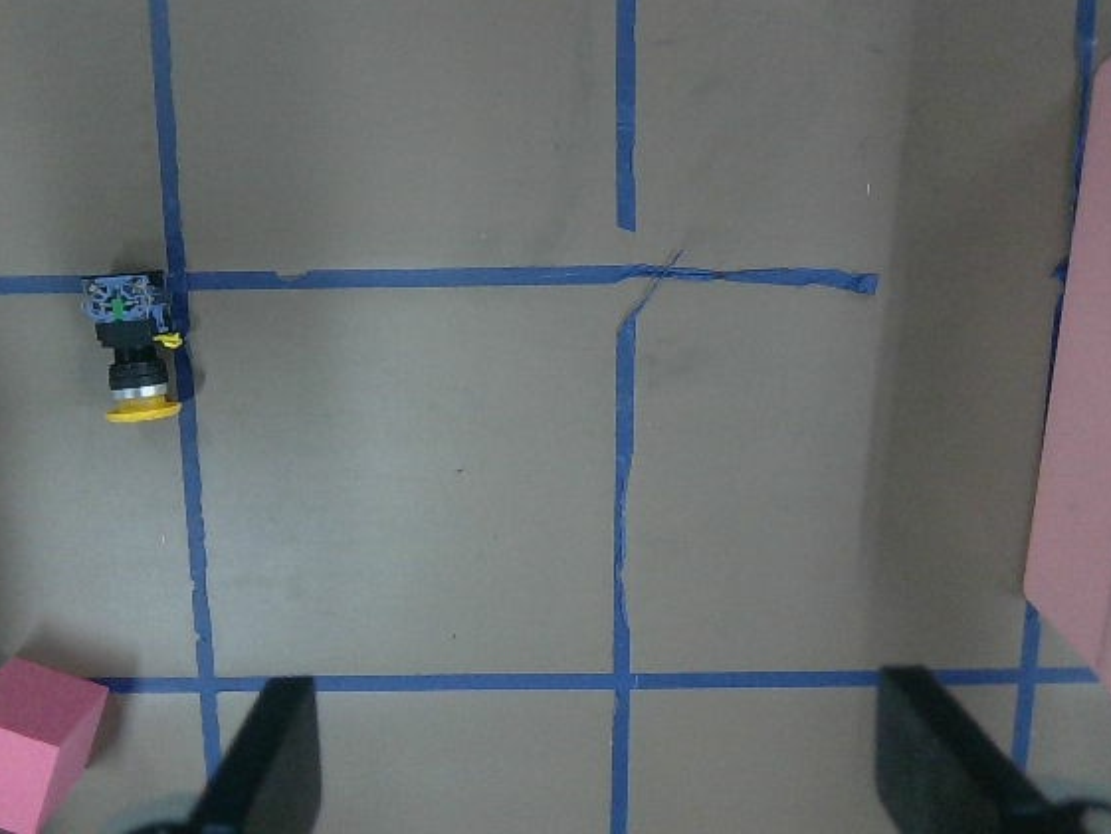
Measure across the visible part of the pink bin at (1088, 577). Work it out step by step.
True size ≈ 27.4 cm
Opposite edges: (1089, 117), (1089, 664)
Apparent size = 664 - 117 = 547 px
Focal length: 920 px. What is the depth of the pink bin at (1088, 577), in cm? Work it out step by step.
Distance from the camera = focal length * true size / apparent size = 920 * 27.4 / 547 = 46.1 cm
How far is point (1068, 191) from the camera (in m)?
0.48
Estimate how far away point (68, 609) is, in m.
0.53
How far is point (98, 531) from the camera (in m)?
0.52
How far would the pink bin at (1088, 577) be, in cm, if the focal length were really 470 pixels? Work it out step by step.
Distance from the camera = focal length * true size / apparent size = 470 * 27.4 / 547 = 23.5 cm
